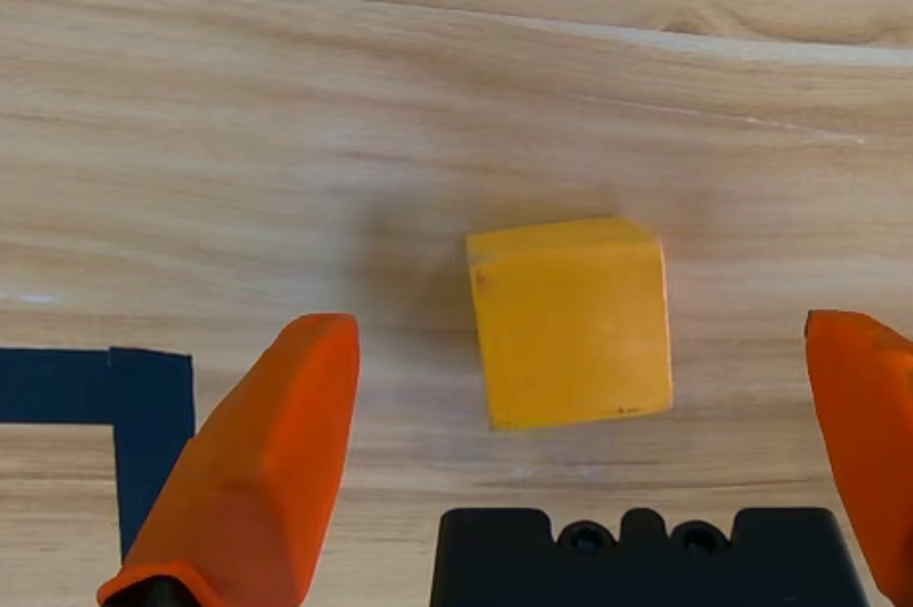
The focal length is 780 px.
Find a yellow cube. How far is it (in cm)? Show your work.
Position in the image: (568, 294)
Opposite edges: (479, 334), (666, 310)
Apparent size = √((666 − 479)² + (334 − 310)²) = 189 px
True size ≈ 4.0 cm
Depth = focal length × true size ÷ apparent size = 780 × 4.0 ÷ 189 = 16.5 cm
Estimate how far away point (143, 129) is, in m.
0.180
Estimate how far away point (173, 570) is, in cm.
8.4
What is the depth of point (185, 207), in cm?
18.5
